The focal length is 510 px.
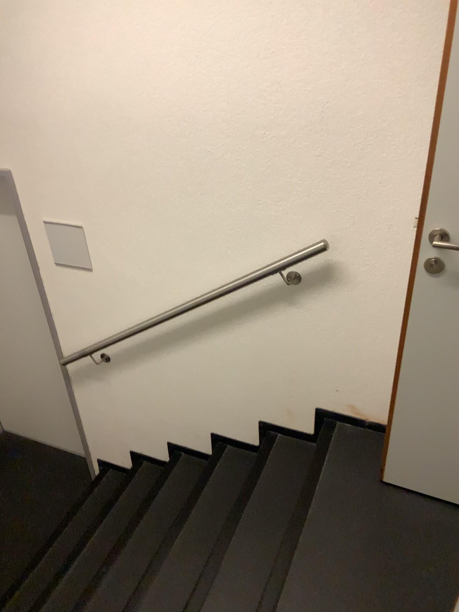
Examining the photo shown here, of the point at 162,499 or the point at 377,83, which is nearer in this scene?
the point at 377,83

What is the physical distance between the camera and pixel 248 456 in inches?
97.6

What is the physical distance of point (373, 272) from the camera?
1806 mm

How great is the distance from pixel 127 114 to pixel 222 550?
1.71 metres

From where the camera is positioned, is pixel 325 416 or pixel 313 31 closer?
pixel 313 31

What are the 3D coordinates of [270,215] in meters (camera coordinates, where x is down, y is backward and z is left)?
(-0.31, -1.85, -0.15)

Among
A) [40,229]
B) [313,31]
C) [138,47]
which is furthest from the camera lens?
[40,229]

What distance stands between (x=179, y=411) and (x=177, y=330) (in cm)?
51

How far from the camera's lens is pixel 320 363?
2104mm

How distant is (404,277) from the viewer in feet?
5.59

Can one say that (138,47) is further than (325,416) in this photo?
No

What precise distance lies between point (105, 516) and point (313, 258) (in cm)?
180

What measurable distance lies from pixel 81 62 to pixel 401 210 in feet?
4.09

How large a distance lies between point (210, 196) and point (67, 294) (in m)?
1.01

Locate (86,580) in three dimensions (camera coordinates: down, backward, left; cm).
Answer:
(126, -227, 64)

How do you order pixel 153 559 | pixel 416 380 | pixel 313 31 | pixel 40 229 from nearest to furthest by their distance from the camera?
1. pixel 313 31
2. pixel 416 380
3. pixel 153 559
4. pixel 40 229

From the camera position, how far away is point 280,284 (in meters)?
1.98

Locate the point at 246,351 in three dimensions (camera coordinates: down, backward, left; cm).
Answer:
(23, -223, -8)

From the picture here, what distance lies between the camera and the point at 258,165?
177 centimetres

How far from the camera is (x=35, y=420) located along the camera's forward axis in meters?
3.49

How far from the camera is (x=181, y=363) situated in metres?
2.44

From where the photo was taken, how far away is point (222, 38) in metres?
1.61

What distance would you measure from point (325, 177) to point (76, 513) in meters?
2.29
